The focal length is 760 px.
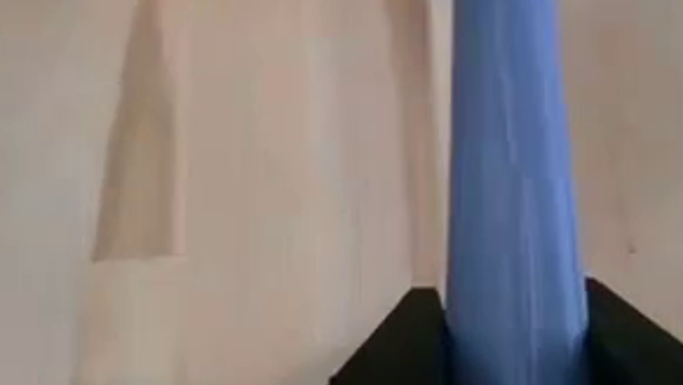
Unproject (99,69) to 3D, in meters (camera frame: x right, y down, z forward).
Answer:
(-0.088, -0.046, 0.294)

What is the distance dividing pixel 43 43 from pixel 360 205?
5.71 inches

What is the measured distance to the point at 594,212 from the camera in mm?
225

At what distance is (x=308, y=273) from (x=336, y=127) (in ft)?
0.161

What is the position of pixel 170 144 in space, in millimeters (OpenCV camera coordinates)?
(-59, -17, 278)

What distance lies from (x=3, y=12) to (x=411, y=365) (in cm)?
28.8

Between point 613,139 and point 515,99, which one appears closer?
point 515,99

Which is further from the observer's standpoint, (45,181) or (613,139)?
(45,181)

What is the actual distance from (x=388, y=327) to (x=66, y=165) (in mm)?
229

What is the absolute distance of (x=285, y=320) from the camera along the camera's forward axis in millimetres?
252

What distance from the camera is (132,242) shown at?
0.905 ft

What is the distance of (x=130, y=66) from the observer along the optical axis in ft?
0.951

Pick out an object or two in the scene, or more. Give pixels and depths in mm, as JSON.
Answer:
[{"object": "lavender handle", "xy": [519, 350], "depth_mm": 80}]

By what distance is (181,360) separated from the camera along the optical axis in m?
0.261

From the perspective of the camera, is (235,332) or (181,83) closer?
(235,332)

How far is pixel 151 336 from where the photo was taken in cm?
26.7

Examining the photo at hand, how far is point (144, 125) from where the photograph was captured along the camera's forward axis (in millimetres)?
283

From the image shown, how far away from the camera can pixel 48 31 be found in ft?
1.002
